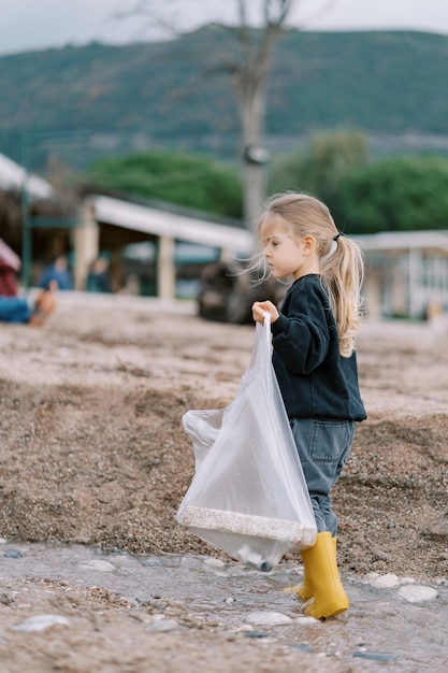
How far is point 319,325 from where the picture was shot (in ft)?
9.72

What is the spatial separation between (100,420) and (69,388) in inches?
14.9

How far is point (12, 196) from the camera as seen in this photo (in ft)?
68.8

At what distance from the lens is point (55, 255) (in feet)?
79.5

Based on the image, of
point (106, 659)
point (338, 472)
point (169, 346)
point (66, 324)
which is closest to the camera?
point (106, 659)

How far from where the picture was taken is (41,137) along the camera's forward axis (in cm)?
1664

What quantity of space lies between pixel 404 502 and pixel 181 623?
5.00 feet

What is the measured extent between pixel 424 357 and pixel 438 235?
2672 cm

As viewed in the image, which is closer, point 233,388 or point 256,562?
point 256,562

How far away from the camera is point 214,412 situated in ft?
10.4

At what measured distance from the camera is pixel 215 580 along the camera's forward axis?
3.39 metres

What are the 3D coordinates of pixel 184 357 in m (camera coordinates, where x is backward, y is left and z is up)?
(-7.19, 0.30, -0.16)

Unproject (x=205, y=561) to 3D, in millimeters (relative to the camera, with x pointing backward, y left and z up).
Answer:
(-3623, 71, -869)

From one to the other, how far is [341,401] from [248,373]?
31cm

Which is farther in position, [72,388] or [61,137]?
[61,137]

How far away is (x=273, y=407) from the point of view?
2955mm

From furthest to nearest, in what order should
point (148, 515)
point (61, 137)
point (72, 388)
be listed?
1. point (61, 137)
2. point (72, 388)
3. point (148, 515)

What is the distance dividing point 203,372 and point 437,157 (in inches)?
2519

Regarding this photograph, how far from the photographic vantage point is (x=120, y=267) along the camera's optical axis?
101 ft

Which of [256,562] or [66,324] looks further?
[66,324]

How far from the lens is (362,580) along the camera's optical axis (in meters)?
3.42

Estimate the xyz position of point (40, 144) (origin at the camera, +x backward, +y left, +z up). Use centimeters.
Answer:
(-1627, 318, 332)

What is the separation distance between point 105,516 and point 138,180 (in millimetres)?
57068
